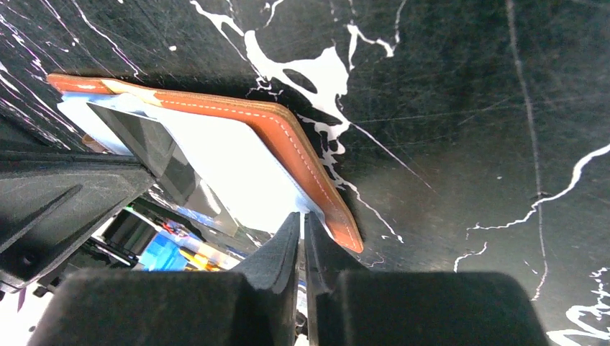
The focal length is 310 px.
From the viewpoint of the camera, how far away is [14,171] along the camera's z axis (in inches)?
5.57

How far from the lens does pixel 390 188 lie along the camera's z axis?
0.104m

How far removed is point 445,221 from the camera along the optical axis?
0.105 meters

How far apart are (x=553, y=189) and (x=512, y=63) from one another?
37mm

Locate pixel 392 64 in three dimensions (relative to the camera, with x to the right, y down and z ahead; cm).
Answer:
(1.8, -2.3, 6.3)

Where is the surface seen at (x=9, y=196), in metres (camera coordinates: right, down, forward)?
(-0.142, 0.010, 0.148)

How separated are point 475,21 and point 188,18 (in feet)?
0.216

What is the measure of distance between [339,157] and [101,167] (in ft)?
0.443

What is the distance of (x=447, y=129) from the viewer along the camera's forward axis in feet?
0.232

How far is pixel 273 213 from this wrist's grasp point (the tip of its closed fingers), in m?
0.016

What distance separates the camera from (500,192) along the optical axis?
80mm

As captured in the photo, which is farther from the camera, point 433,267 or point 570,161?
point 433,267

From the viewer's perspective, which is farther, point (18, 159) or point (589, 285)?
point (18, 159)

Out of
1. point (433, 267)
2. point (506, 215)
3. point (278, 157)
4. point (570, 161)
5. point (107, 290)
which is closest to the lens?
point (107, 290)

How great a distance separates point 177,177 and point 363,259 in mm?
118

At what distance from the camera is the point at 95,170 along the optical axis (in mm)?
162

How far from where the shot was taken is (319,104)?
0.276ft

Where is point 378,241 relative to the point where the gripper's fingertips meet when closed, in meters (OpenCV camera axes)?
(0.037, 0.012, -0.001)

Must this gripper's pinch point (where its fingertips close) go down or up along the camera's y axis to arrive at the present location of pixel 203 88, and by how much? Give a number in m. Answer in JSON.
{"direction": "up", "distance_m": 0.048}

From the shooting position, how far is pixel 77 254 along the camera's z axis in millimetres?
389

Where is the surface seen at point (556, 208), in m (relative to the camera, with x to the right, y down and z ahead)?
(0.061, 0.008, 0.075)

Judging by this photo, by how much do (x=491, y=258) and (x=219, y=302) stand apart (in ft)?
0.367

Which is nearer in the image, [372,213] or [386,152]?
[386,152]

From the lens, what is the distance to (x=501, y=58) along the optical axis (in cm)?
5.2

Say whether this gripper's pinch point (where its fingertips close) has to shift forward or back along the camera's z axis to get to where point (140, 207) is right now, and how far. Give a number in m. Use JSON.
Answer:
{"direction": "forward", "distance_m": 0.287}

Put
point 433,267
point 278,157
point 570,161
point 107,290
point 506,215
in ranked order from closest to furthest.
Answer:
1. point 107,290
2. point 570,161
3. point 506,215
4. point 278,157
5. point 433,267

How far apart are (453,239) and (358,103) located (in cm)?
6.8
